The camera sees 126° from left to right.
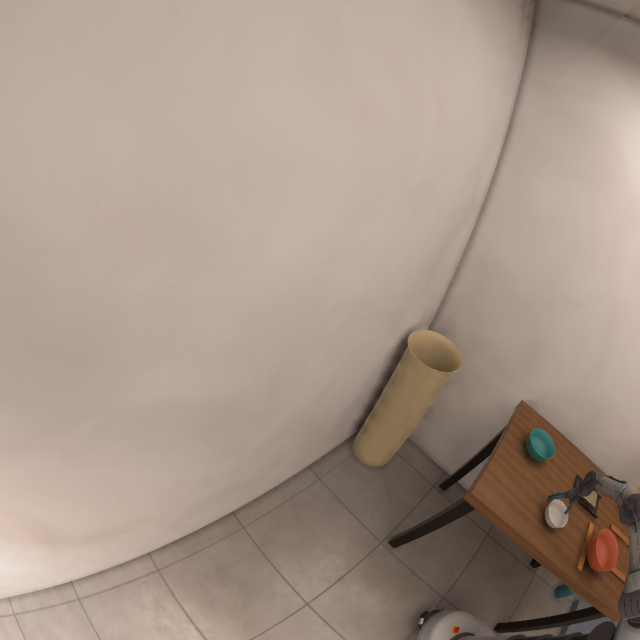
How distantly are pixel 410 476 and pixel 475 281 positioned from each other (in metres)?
1.180

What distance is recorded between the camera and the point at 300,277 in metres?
0.583

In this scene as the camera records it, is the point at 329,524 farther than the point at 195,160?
Yes

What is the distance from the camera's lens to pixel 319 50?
0.301 meters

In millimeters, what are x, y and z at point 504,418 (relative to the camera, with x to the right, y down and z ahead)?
(922, 492, 1201)

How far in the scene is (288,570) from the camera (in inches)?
39.82

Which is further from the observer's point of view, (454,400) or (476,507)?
(454,400)

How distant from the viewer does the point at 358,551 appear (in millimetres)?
1136

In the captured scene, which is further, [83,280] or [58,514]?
[58,514]

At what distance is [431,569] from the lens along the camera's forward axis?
3.478 ft

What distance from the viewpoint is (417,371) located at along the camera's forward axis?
1.117 metres

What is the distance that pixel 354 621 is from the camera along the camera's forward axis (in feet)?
2.706

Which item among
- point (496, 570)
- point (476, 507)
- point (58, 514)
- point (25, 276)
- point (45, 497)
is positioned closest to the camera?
point (25, 276)

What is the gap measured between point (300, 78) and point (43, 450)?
78.5 cm

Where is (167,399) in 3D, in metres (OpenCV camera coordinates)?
(-0.307, 0.160, 0.519)

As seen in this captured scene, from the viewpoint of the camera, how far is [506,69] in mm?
587

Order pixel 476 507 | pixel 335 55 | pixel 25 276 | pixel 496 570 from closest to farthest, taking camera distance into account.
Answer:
1. pixel 25 276
2. pixel 335 55
3. pixel 476 507
4. pixel 496 570

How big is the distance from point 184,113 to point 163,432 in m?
0.615

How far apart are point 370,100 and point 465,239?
2.859ft

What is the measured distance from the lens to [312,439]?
1.250 meters

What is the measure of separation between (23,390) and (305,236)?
56.7 cm

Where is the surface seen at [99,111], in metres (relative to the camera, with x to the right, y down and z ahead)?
(-0.239, -0.226, 0.194)

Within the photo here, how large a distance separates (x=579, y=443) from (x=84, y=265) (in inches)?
68.70
